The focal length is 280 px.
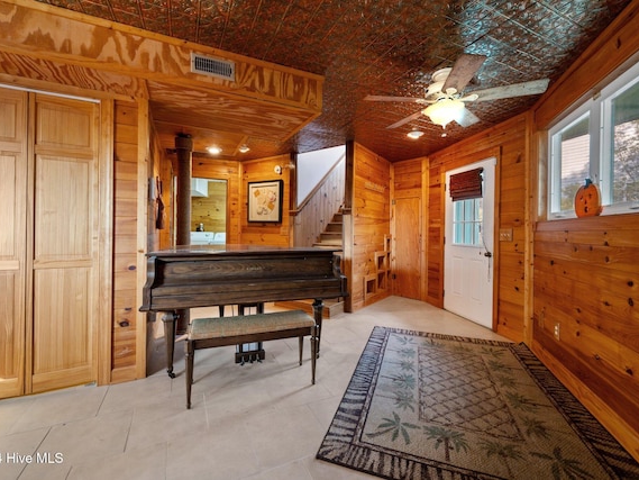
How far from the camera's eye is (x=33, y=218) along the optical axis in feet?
6.34

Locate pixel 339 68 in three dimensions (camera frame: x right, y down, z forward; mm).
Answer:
(164, -1376, 2266)

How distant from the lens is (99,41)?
1.76 metres

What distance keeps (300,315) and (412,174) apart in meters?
3.69

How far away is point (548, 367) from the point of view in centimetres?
244

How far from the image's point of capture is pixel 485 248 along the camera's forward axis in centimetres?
362

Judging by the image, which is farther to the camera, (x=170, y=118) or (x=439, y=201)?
(x=439, y=201)

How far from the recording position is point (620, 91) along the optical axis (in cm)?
184

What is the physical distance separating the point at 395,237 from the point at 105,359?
4414 millimetres

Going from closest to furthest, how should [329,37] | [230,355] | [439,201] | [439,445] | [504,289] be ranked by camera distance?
[439,445] < [329,37] < [230,355] < [504,289] < [439,201]

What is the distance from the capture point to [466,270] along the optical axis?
12.9ft

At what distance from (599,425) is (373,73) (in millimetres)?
2843

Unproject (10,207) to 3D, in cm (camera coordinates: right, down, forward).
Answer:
(-205, -22, 189)

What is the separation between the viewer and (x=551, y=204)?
2693 millimetres

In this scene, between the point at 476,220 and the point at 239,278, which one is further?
the point at 476,220

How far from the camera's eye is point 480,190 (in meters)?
3.71

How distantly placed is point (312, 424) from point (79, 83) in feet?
8.99

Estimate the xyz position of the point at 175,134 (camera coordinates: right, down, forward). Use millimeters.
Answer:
(-1619, -1190, 3194)

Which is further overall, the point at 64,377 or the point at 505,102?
the point at 505,102

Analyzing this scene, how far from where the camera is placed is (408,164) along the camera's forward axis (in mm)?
5008

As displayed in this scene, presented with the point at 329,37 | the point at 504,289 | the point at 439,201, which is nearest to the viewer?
the point at 329,37

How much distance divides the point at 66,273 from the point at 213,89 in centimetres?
169

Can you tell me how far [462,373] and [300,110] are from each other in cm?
257
